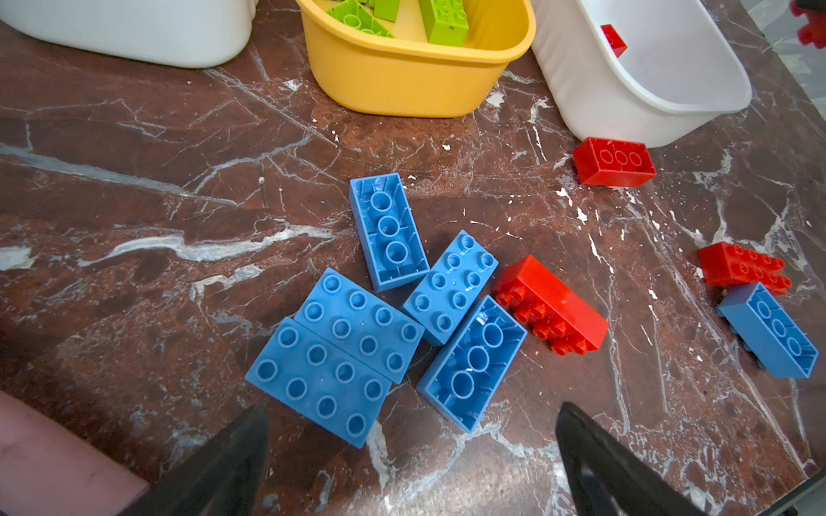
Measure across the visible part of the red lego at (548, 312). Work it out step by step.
Actual span ≈ 3.6 cm
Edge pixels: (533, 331), (569, 289)
Span in pixels = √((569 − 533)² + (331 − 289)²) = 55 px
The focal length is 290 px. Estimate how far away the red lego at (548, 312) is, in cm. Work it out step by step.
Distance from the camera = focal length × actual span ÷ span in pixels = 290 × 3.6 ÷ 55 = 19.0 cm
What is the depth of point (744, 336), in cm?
23.7
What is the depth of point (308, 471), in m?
0.146
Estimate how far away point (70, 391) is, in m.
0.133
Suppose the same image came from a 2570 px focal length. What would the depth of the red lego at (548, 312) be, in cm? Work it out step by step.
Distance from the camera = focal length × actual span ÷ span in pixels = 2570 × 3.6 ÷ 55 = 168.2 cm
